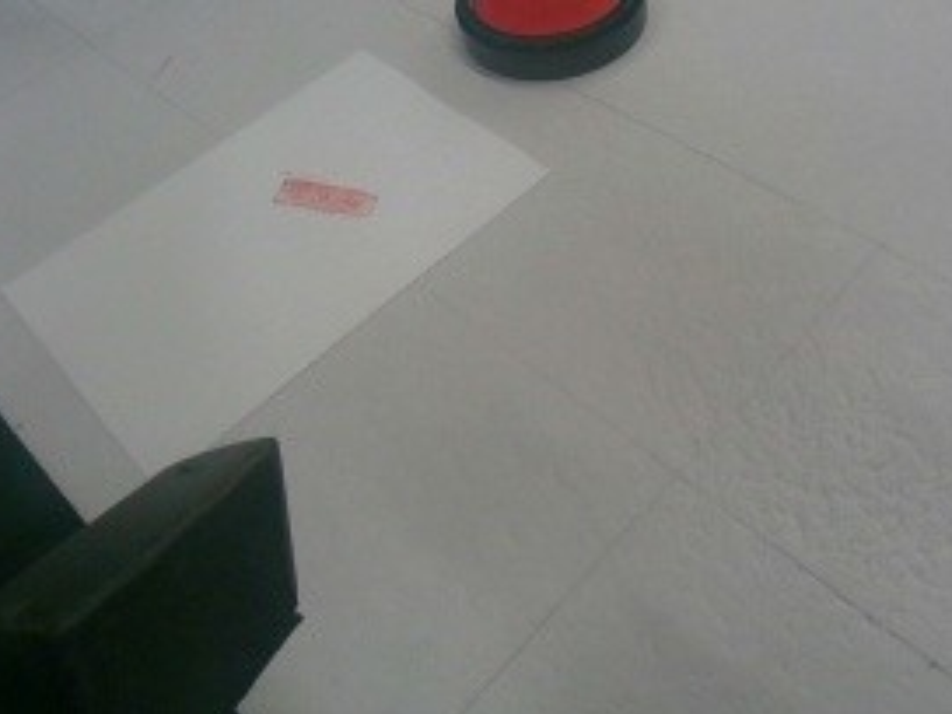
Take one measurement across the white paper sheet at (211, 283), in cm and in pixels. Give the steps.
Physical span ≈ 14.6 cm
Edges: (78, 388), (439, 106)
Span in pixels = √((439 - 78)² + (388 - 106)²) = 458 px
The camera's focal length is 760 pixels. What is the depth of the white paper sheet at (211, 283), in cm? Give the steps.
Depth = focal length · physical span / span in pixels = 760 · 14.6 / 458 = 24.2 cm
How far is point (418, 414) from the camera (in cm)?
20.4
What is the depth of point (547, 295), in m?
0.22
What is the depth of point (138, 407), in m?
0.21
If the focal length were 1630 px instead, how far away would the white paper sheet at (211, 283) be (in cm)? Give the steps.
Depth = focal length · physical span / span in pixels = 1630 · 14.6 / 458 = 52.0 cm
